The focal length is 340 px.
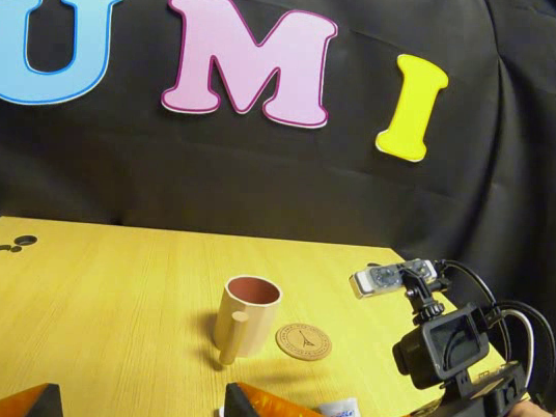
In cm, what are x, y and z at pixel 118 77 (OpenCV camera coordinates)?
(-28.5, -30.6, 55.9)

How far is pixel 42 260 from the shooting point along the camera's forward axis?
0.50 meters

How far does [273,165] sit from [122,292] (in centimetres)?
44.1

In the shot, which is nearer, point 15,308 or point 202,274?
point 15,308

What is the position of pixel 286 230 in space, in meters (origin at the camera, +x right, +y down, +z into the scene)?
(0.023, 0.061, 0.827)

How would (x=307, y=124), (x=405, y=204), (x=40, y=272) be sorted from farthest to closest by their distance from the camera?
1. (x=405, y=204)
2. (x=307, y=124)
3. (x=40, y=272)

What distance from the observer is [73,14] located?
45.6 centimetres

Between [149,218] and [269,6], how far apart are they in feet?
2.01

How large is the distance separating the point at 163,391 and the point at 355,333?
33.8 cm

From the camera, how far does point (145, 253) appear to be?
626mm

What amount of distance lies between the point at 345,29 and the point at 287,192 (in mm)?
467

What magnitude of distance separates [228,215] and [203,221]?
60mm

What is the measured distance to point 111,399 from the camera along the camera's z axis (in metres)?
0.28

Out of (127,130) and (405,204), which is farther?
(405,204)

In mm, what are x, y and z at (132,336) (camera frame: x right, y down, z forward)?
(-189, 201, 391)

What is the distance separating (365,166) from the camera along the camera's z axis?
809mm

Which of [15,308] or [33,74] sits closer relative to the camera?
[15,308]

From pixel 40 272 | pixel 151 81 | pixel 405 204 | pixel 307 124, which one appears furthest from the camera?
pixel 405 204

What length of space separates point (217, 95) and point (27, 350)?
0.61m

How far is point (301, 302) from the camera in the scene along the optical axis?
1.925 feet

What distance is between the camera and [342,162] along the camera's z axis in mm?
786

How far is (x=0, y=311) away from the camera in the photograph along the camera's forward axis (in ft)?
1.09

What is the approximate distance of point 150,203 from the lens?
27.60 inches
